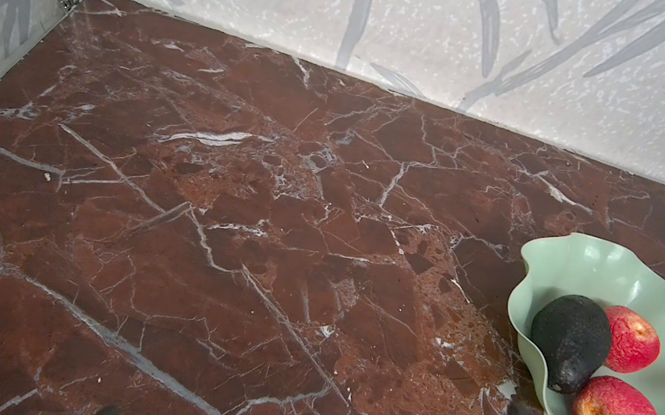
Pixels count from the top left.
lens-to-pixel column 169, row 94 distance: 431 millimeters
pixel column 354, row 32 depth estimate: 553 millimeters
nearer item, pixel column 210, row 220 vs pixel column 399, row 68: pixel column 210, row 220
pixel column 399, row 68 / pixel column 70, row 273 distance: 491 millimeters
